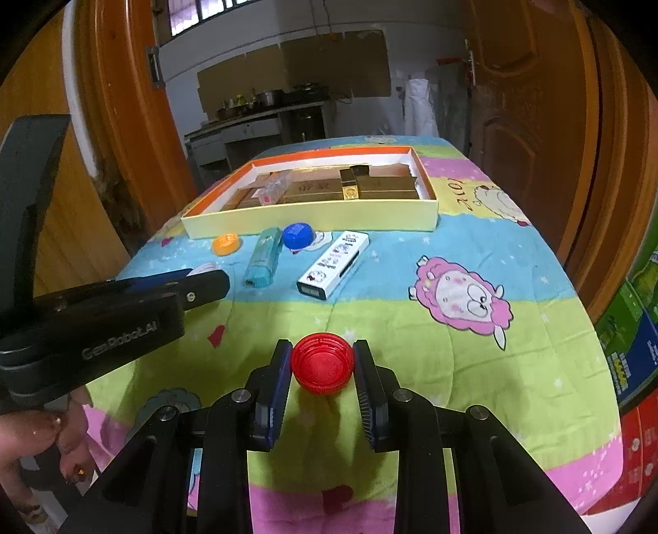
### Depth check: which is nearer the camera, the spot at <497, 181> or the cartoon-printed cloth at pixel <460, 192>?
cartoon-printed cloth at pixel <460, 192>

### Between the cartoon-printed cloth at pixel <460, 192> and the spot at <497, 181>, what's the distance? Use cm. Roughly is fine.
71

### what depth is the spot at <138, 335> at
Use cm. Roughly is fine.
7

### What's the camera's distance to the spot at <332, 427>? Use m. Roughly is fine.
0.12

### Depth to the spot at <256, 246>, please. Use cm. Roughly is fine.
24

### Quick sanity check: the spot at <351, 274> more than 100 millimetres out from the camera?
Yes

